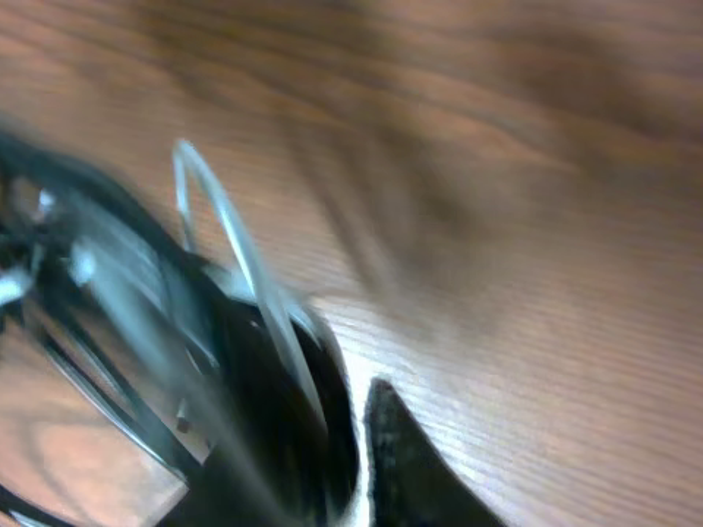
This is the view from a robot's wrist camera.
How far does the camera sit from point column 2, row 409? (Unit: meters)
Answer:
That's 0.287 meters.
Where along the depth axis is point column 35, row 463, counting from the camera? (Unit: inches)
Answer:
The camera is 11.0 inches from point column 35, row 463.
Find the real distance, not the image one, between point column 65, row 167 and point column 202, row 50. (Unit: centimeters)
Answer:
Just about 11.2 centimeters.
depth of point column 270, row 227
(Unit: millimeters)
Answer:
240 millimeters from the camera.
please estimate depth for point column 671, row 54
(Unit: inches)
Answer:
Estimated at 7.7 inches.
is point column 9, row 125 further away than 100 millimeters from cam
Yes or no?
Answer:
yes
